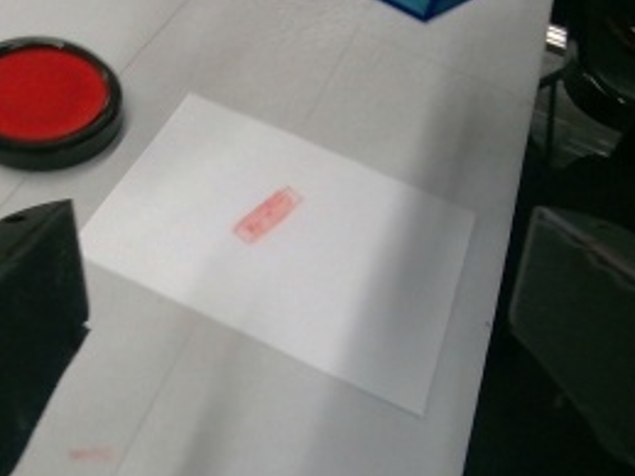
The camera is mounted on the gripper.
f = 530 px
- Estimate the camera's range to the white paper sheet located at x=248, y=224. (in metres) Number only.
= 0.225
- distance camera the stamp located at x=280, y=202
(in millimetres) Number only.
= 233
